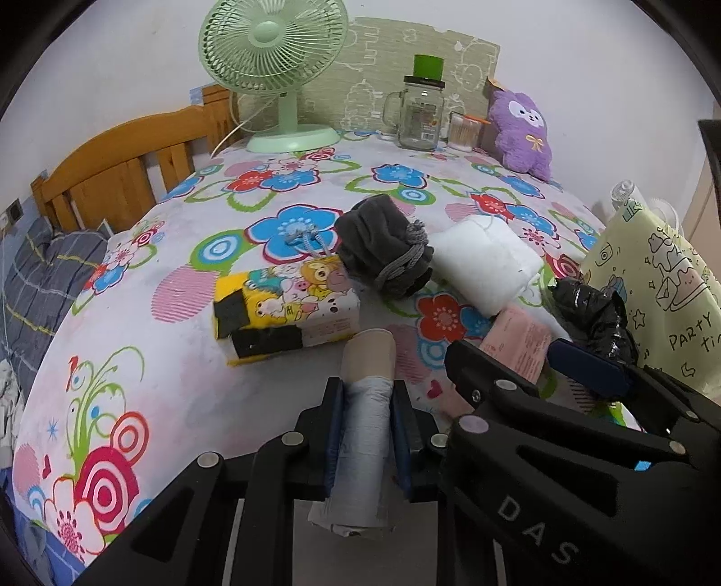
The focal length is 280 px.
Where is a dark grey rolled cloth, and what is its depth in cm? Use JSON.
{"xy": [383, 253], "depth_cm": 14.7}
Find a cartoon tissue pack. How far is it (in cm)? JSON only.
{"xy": [289, 311], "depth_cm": 13.0}
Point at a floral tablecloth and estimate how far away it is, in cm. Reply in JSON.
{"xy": [135, 361], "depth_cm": 12.8}
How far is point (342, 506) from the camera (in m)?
0.074
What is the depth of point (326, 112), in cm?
48.0
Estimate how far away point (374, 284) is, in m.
0.171
